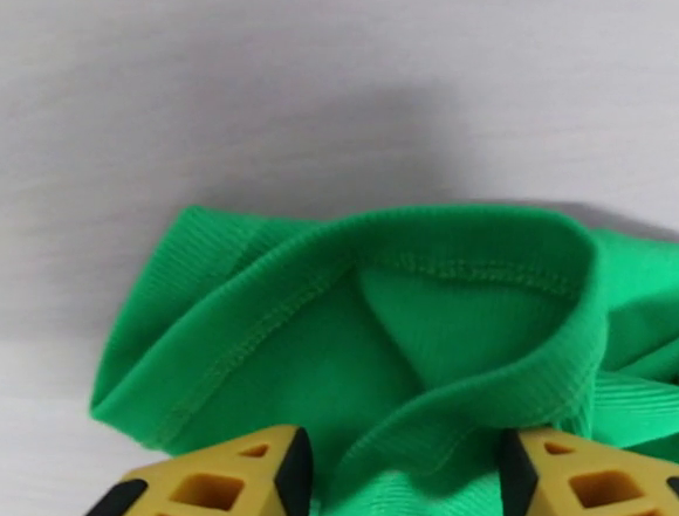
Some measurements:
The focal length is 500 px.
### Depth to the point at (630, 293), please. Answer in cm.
11.3 cm

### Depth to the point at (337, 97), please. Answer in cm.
10.2 cm

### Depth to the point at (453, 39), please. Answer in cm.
10.2 cm

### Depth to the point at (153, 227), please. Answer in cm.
10.4 cm

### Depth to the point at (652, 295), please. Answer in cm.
11.5 cm

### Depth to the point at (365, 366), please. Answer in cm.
10.6 cm

